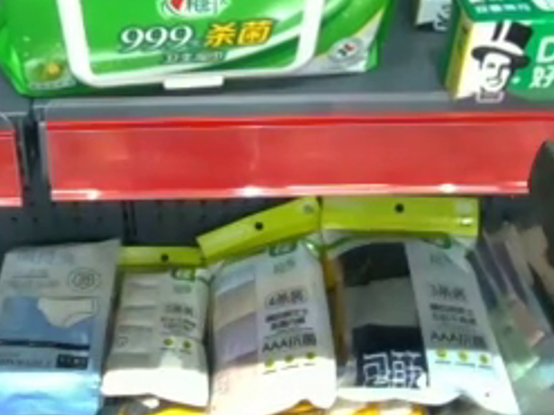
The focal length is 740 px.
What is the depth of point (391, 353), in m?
0.62
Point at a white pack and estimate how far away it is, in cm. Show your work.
Pixel: (158, 369)
Endpoints: (113, 327), (205, 327)
Size in pixels = 205 − 113 = 92 px
Physical size ≈ 9.0 cm
Depth = focal length × physical size / size in pixels = 740 × 9.0 / 92 = 72.4 cm
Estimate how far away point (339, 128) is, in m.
0.34
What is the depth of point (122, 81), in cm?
34.1
